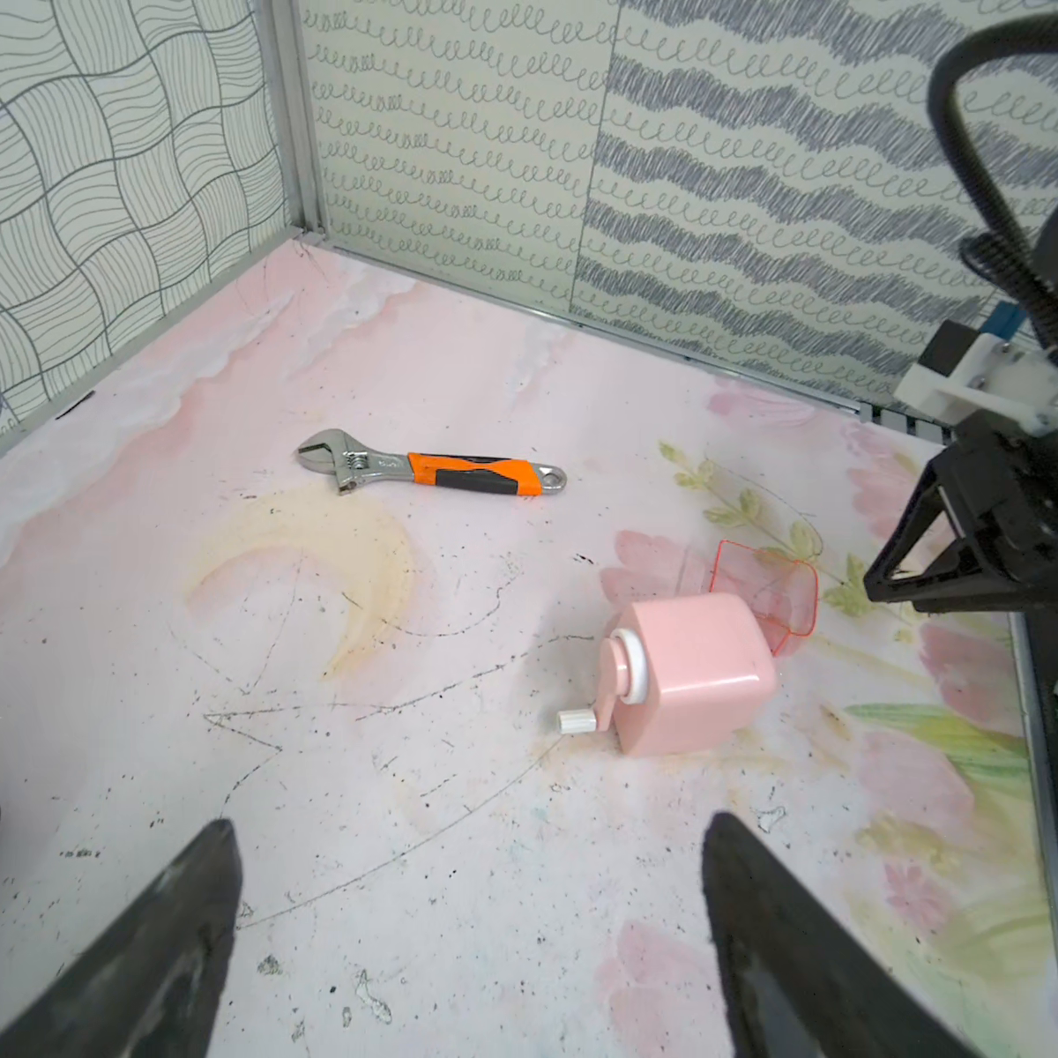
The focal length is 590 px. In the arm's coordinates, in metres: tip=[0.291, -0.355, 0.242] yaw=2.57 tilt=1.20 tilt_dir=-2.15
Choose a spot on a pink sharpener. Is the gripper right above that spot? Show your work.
Pink sharpener: pixel (686, 666)
Where the gripper would land: (463, 1000)
Offset right in the picture ≈ 0.105 m
Offset up in the picture ≈ 0.112 m
Picture right, in the arm's axes = (cos(yaw), sin(yaw)) = (cos(2.57), sin(2.57)) = (-0.841, 0.541)
Picture up, in the arm's axes = (-sin(yaw), cos(yaw)) = (-0.541, -0.841)
Move = offset right · picture right + offset up · picture up = 0.105 · (-0.841, 0.541) + 0.112 · (-0.541, -0.841) = (-0.149, -0.037) m
New position = tip + move = (0.291, -0.355) + (-0.149, -0.037) = (0.142, -0.392) m
Length of the move = √((-0.149)² + (-0.037)²) = 0.154 m
Lined up (within 0.02 m)? 0.154 ≥ 0.02, so no
